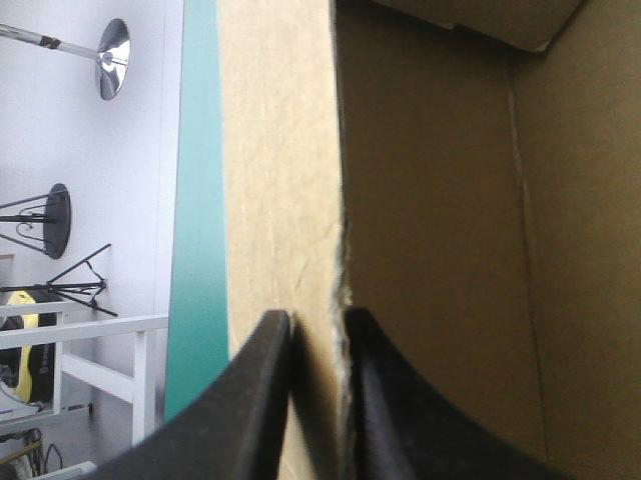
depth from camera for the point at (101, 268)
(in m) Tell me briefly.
The point at (101, 268) sits 3.42 m from the camera.
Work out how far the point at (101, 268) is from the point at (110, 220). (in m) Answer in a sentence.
The segment joining the point at (101, 268) and the point at (110, 220) has a length of 0.35 m.
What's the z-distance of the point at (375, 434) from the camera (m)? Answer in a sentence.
Measured from the camera, the point at (375, 434) is 0.08 m away.
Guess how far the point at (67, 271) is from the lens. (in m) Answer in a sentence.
Measured from the camera, the point at (67, 271) is 3.70 m away.
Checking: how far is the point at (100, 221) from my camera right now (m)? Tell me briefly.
The point at (100, 221) sits 3.47 m from the camera.
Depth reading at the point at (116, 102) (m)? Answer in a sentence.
The point at (116, 102) appears at a camera distance of 3.38 m.
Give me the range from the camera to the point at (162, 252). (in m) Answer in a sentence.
The picture puts the point at (162, 252) at a depth of 2.90 m.
